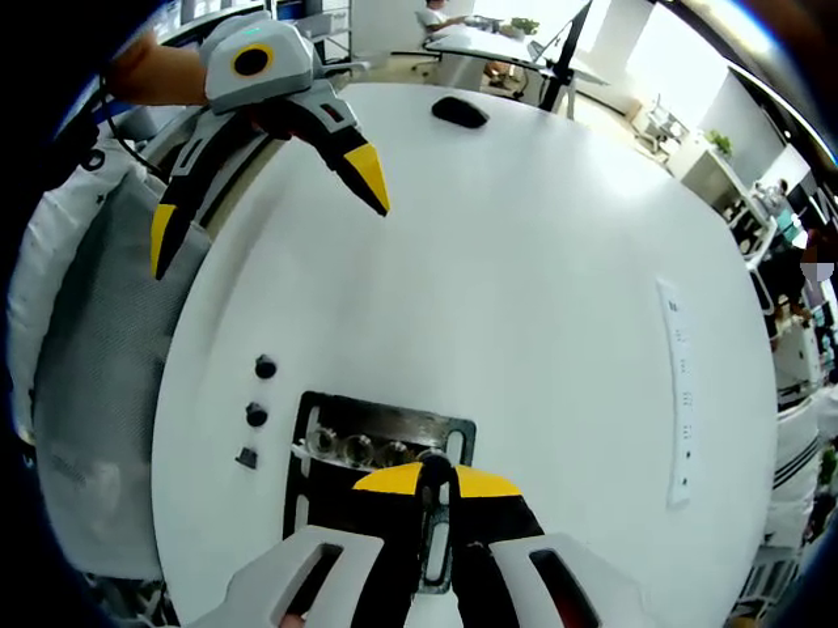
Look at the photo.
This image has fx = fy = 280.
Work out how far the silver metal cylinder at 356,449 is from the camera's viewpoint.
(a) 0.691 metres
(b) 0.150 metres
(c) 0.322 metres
b
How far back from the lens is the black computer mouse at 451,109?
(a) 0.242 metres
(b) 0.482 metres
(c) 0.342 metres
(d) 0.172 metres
c
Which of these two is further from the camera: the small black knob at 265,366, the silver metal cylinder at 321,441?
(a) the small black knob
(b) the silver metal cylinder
a
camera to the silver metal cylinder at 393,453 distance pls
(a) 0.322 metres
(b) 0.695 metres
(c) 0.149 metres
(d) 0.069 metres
c
